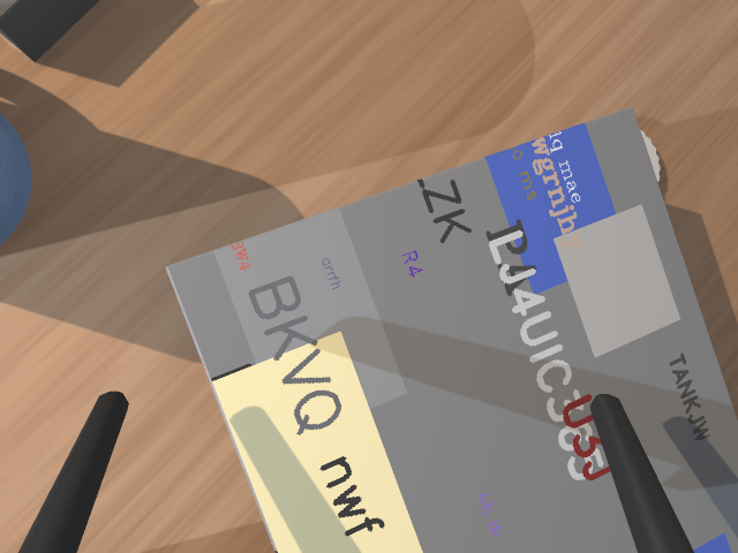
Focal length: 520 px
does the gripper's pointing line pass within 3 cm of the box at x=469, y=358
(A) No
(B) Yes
(A) No

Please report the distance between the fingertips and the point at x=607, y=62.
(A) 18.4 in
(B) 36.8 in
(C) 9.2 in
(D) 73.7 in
(C) 9.2 in

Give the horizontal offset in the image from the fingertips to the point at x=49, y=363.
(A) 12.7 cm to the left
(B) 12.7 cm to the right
(A) 12.7 cm to the left

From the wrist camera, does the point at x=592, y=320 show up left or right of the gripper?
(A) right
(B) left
(A) right

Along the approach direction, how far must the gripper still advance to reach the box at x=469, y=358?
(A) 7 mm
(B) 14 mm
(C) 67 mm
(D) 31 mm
(D) 31 mm

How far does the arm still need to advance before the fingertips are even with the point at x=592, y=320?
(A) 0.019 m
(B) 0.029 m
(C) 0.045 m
(C) 0.045 m

